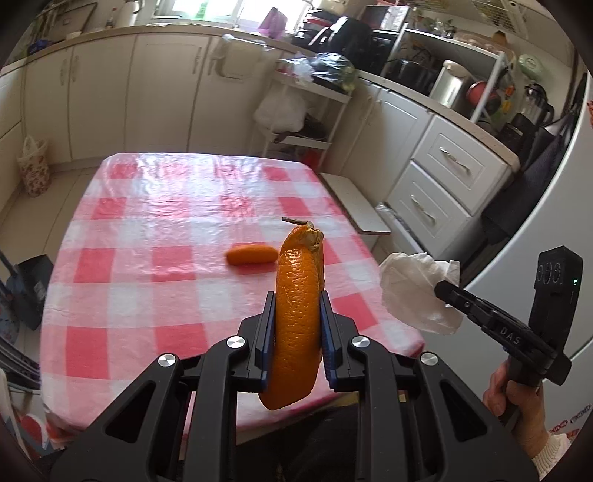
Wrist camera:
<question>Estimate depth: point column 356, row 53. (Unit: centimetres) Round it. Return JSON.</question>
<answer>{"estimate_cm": 93}</answer>
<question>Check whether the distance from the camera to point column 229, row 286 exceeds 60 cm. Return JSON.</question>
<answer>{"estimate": false}</answer>
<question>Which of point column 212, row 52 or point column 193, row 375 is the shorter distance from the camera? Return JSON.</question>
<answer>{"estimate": "point column 193, row 375"}</answer>
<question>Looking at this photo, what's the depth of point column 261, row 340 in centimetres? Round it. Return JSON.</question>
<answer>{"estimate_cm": 8}</answer>
